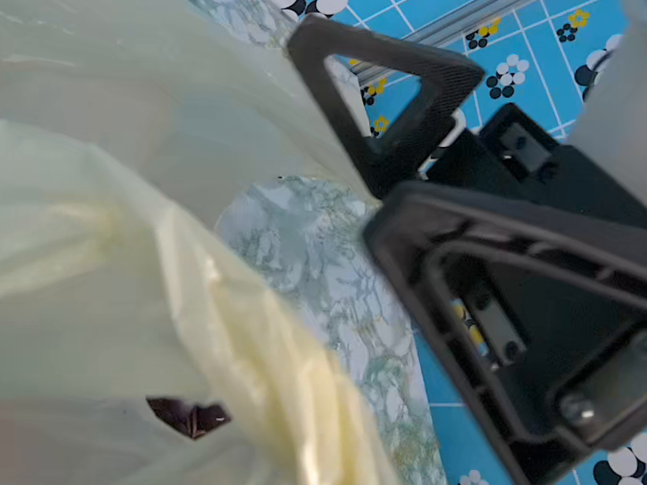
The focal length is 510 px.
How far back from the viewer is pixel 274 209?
60.9 cm

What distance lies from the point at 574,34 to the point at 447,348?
866 mm

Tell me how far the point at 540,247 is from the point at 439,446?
0.830 meters

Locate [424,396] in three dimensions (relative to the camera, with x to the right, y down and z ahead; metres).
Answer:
(0.160, 0.216, 0.828)

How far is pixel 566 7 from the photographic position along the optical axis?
2.669ft

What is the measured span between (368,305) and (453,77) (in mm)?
583

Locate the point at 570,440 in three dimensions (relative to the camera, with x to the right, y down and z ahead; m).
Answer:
(0.057, 0.041, 0.122)

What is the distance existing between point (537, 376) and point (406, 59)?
4.06 inches

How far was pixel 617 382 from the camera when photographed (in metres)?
0.120

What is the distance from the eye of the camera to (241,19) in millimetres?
655

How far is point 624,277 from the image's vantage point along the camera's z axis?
0.110 metres

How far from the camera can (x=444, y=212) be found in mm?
96

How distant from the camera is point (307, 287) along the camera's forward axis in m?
0.631

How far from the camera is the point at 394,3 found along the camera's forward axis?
0.839 metres

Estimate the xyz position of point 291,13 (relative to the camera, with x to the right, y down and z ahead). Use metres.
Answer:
(-0.053, -0.364, 0.813)

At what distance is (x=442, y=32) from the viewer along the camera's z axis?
90.9 cm
